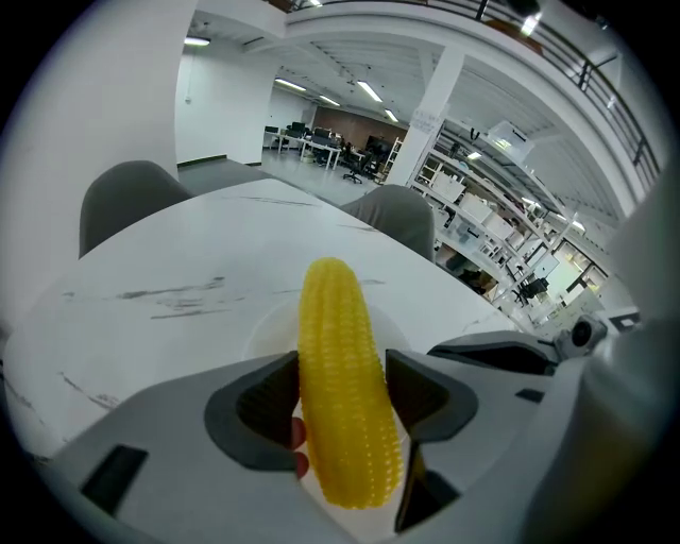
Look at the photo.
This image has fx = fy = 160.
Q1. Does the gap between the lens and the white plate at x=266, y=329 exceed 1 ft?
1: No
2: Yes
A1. 1

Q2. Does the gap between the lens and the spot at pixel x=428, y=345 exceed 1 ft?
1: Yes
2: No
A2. 2

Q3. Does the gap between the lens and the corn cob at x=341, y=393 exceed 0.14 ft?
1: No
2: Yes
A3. 2

